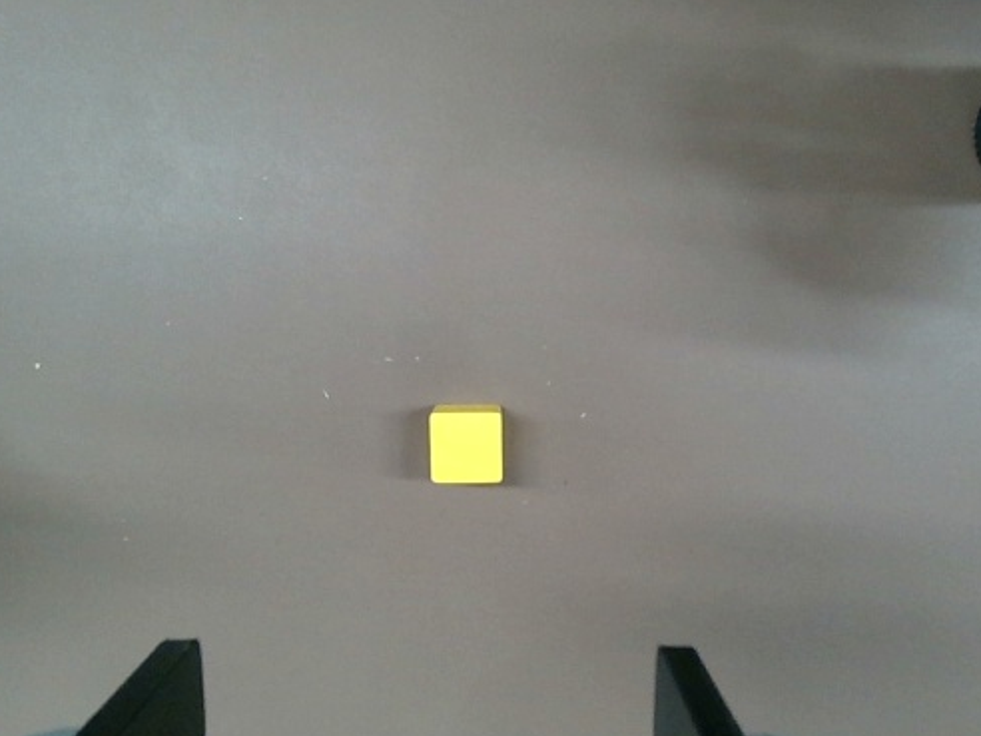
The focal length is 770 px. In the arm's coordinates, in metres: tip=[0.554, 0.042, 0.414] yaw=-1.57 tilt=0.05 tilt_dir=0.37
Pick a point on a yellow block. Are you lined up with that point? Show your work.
Yellow block: pixel (467, 431)
Where the gripper would land: (477, 434)
Offset right in the picture ≈ -0.006 m
Offset up in the picture ≈ 0.002 m
Picture right, in the arm's axes = (cos(yaw), sin(yaw)) = (cos(-1.57), sin(-1.57)) = (0.001, -1.000)
Picture up, in the arm's axes = (-sin(yaw), cos(yaw)) = (1.000, 0.001)
Move = offset right * picture right + offset up * picture up = -0.006 * (0.001, -1.000) + 0.002 * (1.000, 0.001) = (0.002, 0.006) m
Target = tip + move = (0.554, 0.042) + (0.002, 0.006) = (0.556, 0.048) m
Length of the move = sqrt(0.002^2 + 0.006^2) = 0.006 m
Lined up (within 0.02 m)? 0.006 < 0.02, so yes
